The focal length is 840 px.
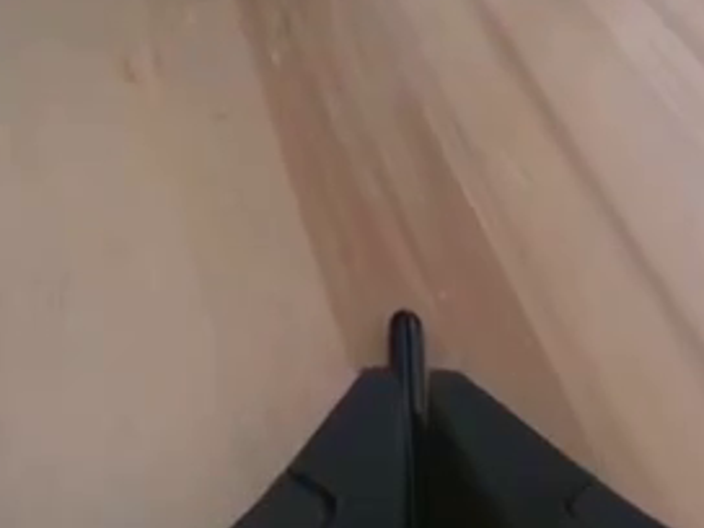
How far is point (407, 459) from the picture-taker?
0.08 meters

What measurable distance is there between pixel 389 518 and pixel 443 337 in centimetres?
6.1

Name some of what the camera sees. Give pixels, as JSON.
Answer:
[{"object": "thin dark paintbrush", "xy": [405, 368]}]

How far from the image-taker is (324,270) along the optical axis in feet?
0.43

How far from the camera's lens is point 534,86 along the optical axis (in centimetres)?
16.7

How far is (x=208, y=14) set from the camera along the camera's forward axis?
172 mm

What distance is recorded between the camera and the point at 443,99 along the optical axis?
0.529 ft

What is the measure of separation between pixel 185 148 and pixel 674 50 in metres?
0.11

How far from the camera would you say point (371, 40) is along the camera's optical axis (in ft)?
0.56

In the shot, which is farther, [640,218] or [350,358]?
[640,218]

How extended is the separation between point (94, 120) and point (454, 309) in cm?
7.2

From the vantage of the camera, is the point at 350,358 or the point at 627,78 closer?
the point at 350,358

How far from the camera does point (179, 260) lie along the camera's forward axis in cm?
13.1

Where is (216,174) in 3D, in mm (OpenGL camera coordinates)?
(-23, 15, -143)

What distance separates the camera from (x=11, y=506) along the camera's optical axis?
0.10m

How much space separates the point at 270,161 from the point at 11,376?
0.185 ft

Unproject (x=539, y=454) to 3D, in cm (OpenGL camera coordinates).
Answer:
(1.8, -1.8, -8.0)

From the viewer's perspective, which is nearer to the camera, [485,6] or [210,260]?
[210,260]
